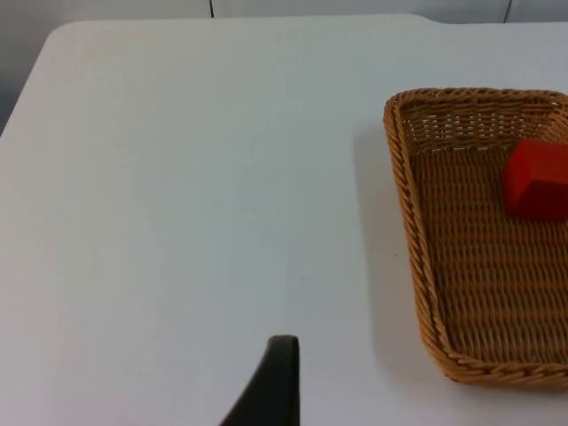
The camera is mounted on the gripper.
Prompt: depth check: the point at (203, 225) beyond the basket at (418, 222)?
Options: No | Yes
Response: Yes

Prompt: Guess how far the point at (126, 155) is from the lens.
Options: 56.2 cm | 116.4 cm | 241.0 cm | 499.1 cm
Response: 56.2 cm

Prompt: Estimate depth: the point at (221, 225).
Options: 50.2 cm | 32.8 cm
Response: 50.2 cm

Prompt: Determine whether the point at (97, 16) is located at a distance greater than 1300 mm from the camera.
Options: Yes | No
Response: No

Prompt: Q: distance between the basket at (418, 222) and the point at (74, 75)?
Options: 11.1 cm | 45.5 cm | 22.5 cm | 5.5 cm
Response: 45.5 cm

